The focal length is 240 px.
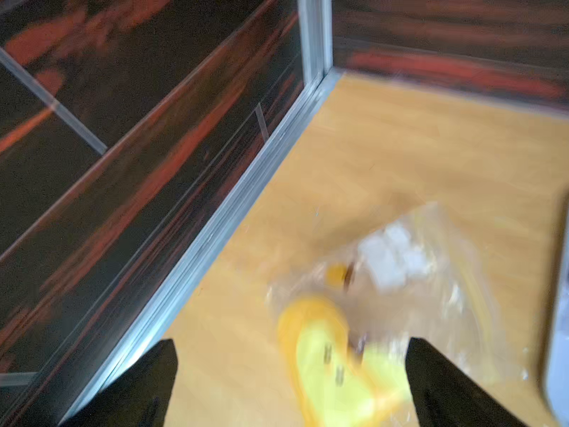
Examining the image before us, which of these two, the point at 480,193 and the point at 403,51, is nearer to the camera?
the point at 480,193

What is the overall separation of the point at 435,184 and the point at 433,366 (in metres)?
0.32

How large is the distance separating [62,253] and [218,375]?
0.22 meters

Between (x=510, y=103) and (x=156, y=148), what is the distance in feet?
1.80

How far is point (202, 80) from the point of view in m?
0.34

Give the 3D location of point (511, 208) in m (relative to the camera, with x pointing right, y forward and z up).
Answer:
(0.291, 0.304, 0.006)

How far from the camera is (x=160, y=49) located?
280 millimetres

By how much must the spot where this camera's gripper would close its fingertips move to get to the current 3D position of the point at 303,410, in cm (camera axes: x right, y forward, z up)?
(1.9, 14.9, -13.8)

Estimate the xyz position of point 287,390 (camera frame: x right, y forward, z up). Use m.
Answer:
(0.003, 0.259, -0.180)

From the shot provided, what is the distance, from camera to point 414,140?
384 millimetres

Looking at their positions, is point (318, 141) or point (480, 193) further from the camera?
point (318, 141)

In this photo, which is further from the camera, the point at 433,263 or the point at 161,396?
the point at 433,263

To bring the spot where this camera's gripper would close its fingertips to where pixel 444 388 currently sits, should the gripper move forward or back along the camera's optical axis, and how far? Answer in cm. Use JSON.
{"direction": "back", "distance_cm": 2.3}

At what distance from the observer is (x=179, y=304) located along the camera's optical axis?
12.93 inches

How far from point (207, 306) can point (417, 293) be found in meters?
0.26

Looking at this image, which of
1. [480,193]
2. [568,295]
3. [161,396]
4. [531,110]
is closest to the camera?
[161,396]

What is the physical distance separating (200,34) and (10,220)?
281 millimetres

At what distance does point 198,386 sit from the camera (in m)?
0.28

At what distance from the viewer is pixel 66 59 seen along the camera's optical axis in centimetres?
21.8

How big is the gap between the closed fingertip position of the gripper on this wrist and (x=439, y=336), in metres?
0.24

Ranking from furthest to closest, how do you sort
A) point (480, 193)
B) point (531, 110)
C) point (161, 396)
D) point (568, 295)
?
1. point (531, 110)
2. point (480, 193)
3. point (568, 295)
4. point (161, 396)

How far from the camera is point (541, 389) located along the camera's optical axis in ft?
0.72

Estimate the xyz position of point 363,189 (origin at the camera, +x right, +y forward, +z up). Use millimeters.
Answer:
(118, 357, 33)

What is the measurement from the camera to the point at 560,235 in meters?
0.28

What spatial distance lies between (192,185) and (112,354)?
0.812 ft

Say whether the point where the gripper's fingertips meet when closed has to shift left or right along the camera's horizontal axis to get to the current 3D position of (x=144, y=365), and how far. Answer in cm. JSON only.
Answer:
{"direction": "left", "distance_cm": 4.6}

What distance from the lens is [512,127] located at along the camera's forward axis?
36.5 centimetres
